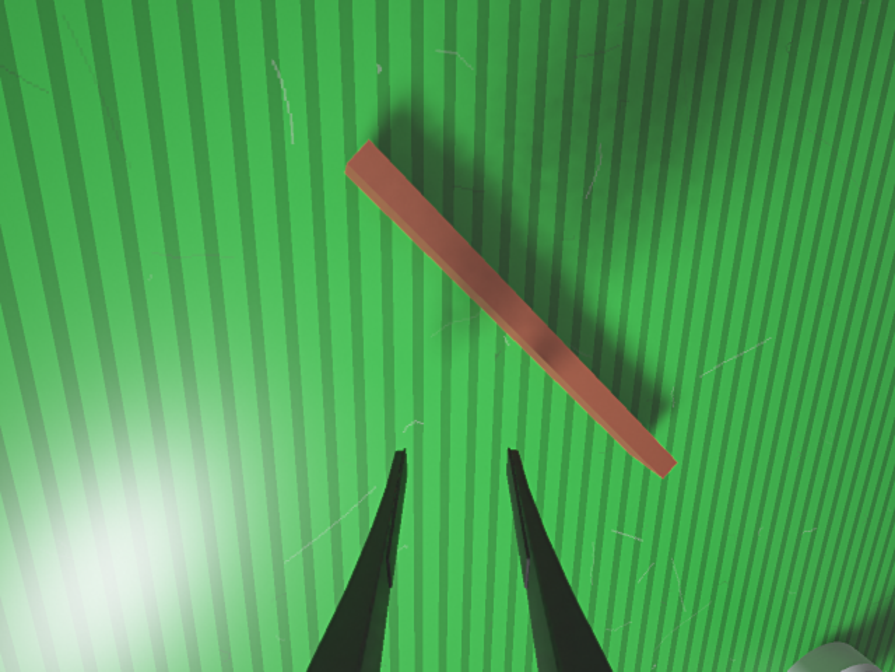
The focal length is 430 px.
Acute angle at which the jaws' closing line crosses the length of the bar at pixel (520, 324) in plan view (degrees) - 45 degrees
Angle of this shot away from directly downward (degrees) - 20 degrees
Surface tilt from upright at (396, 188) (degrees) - 90 degrees
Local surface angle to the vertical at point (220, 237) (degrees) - 90 degrees
